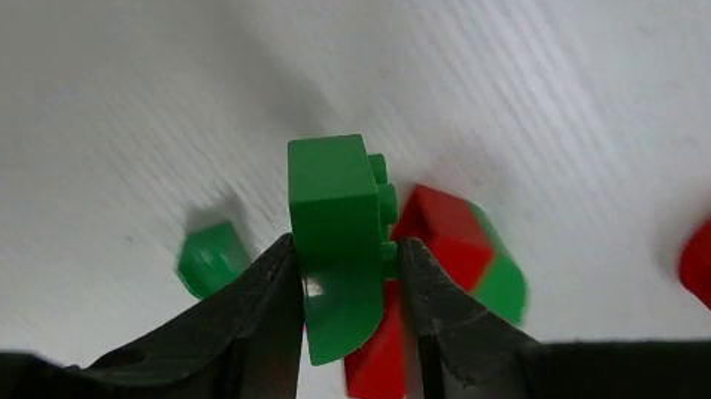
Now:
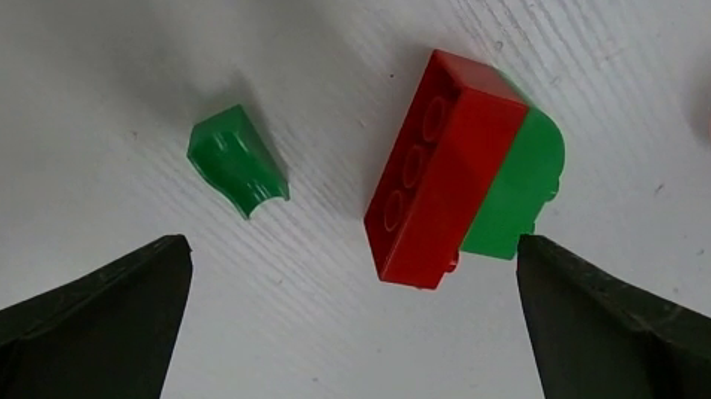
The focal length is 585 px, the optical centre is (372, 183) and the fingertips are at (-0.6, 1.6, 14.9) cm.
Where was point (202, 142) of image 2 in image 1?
[190, 258]
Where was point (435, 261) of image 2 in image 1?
[397, 382]
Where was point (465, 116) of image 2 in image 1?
[439, 252]
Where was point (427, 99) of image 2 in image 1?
[405, 233]
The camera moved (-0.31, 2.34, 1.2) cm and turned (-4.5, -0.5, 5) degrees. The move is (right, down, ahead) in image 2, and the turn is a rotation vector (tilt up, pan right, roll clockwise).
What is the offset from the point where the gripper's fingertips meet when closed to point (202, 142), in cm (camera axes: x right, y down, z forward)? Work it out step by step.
In image 1: (190, 258)
Lens distortion: small
Without the rotation = (190, 258) rotated by (4.5, 0.5, -5) degrees = (202, 227)
Disparity in y = 227 − 142 = 85 px
Pixels from centre = 227 − 183 = 44 px
Depth = (focal length × move down − pixels from centre × move ahead) ÷ disparity = (585 × 2.34 − 44 × 1.2) ÷ 85 = (1368.9 − 52.8) ÷ 85 = 1316.1 ÷ 85 = 15.5 cm
Right of the camera = (x − centre x) × depth ÷ focal length = (202 − 372) × 15.5 ÷ 585 = -4.5 cm
Down from the camera = (y − centre y) × depth ÷ focal length = (142 − 183) × 15.5 ÷ 585 = -1.1 cm
From the fingertips = (right, down, depth) − fingertips = (-4.5, -1.1, 15.5) − (-0.6, 1.6, 14.9) = (-3.9, -2.7, 0.6) cm
Between the fingers? no
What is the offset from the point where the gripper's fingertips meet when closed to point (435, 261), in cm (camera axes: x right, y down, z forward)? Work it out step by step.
In image 1: (397, 382)
Lens distortion: small
Without the rotation = (397, 382) rotated by (4.5, 0.5, -5) degrees = (416, 329)
Disparity in y = 329 − 261 = 68 px
Pixels from centre = 329 − 183 = 146 px
Depth = (focal length × move down − pixels from centre × move ahead) ÷ disparity = (585 × 2.34 − 146 × 1.2) ÷ 68 = (1368.9 − 175.2) ÷ 68 = 1193.7 ÷ 68 = 17.6 cm
Right of the camera = (x − centre x) × depth ÷ focal length = (435 − 372) × 17.6 ÷ 585 = 1.9 cm
Down from the camera = (y − centre y) × depth ÷ focal length = (261 − 183) × 17.6 ÷ 585 = 2.3 cm
From the fingertips = (right, down, depth) − fingertips = (1.9, 2.3, 17.6) − (-0.6, 1.6, 14.9) = (2.5, 0.7, 2.7) cm
Between the fingers? no
